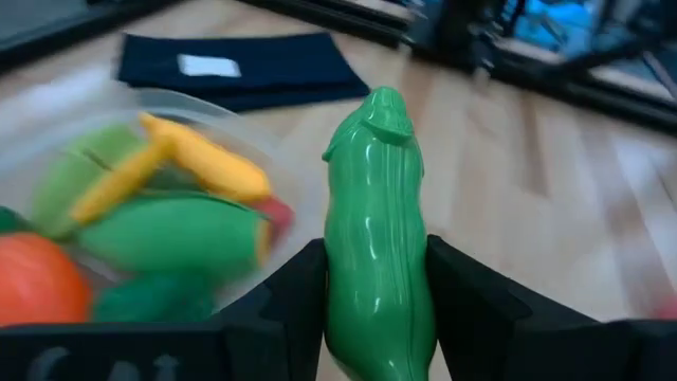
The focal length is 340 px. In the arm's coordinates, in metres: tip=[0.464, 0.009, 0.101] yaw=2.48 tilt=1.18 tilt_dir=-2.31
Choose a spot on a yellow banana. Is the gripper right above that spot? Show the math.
Yellow banana: pixel (206, 159)
Where the gripper would land: (373, 253)
Offset right in the image: about -0.085 m
Offset up in the image: about 0.105 m
Image right, in the arm's axes = (cos(yaw), sin(yaw)) = (cos(2.48), sin(2.48)) = (-0.789, 0.614)
Image up, in the arm's axes = (-sin(yaw), cos(yaw)) = (-0.614, -0.789)
Move = offset right * image right + offset up * image up = -0.085 * (-0.789, 0.614) + 0.105 * (-0.614, -0.789) = (0.003, -0.135) m
New position = tip + move = (0.464, 0.009) + (0.003, -0.135) = (0.467, -0.126) m
Length of the move = sqrt(0.003^2 + (-0.135)^2) = 0.135 m
Lined up (within 0.02 m)? 0.135 >= 0.02, so no
